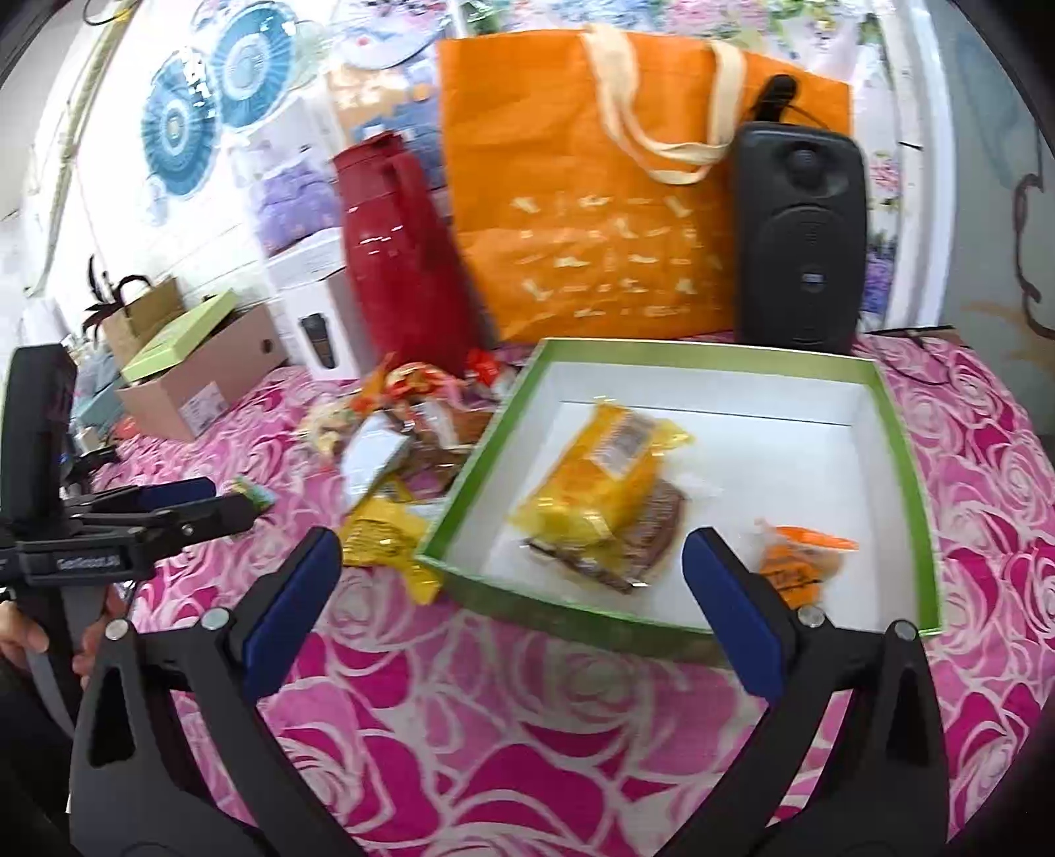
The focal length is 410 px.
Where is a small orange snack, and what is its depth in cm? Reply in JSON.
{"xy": [800, 558], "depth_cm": 16.3}
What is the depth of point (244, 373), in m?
0.59
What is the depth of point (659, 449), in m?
0.23
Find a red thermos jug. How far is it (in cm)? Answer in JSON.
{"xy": [404, 269], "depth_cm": 39.7}
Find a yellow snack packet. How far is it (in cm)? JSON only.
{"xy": [595, 492], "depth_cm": 20.5}
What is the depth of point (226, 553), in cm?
30.8
